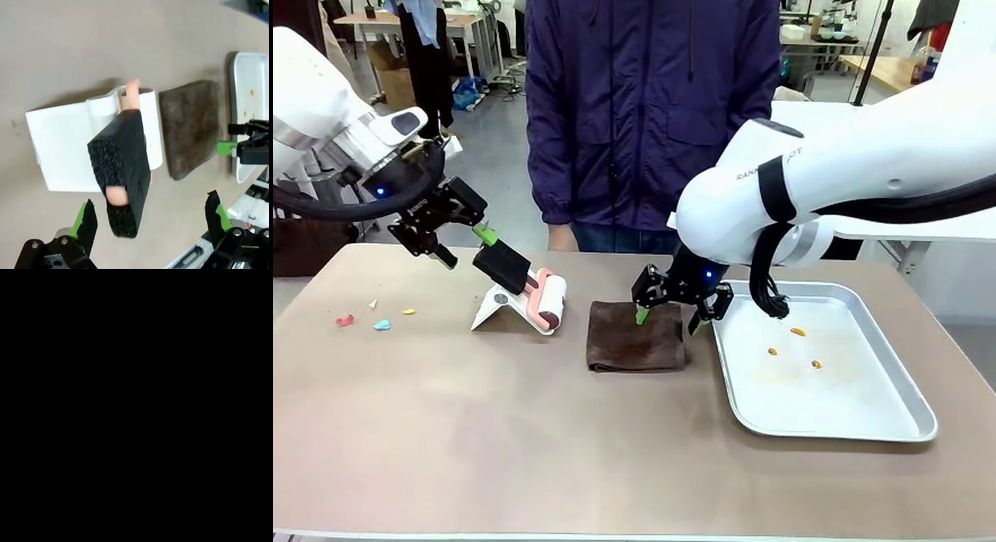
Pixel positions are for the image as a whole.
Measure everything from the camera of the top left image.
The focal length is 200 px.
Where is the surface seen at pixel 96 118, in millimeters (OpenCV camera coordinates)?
(-34, -14, 180)

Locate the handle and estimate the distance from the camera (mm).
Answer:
(117, 195), 132 mm

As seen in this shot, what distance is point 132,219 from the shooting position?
0.136m

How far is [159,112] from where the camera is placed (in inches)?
13.27

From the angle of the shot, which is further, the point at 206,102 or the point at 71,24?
the point at 206,102

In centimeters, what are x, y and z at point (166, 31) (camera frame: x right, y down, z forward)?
(5.6, -17.7, 31.8)

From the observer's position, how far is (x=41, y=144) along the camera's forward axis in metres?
0.221

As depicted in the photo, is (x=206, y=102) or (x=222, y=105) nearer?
(x=206, y=102)

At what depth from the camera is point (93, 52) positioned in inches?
9.92

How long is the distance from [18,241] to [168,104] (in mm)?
317

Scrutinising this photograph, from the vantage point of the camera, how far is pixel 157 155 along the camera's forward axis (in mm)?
271

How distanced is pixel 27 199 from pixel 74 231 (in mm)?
173

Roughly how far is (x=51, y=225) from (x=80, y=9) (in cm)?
29.8

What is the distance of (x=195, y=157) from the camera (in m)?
0.398

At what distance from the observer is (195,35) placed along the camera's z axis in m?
0.361

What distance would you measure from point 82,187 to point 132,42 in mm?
214

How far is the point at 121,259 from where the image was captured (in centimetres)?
34.0

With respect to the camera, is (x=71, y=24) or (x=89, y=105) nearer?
(x=89, y=105)
